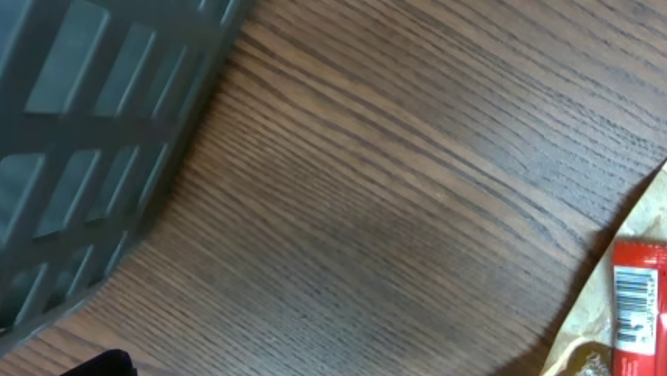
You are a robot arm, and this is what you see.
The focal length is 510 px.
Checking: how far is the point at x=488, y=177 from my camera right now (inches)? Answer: 8.5 in.
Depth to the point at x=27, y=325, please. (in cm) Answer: 16.9 cm.
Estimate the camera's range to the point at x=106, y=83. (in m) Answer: 0.143 m.
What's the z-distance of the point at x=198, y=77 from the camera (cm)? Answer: 21.1 cm.
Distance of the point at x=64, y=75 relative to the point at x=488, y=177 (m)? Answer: 0.160 m.
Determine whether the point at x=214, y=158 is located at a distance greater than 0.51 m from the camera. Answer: No.
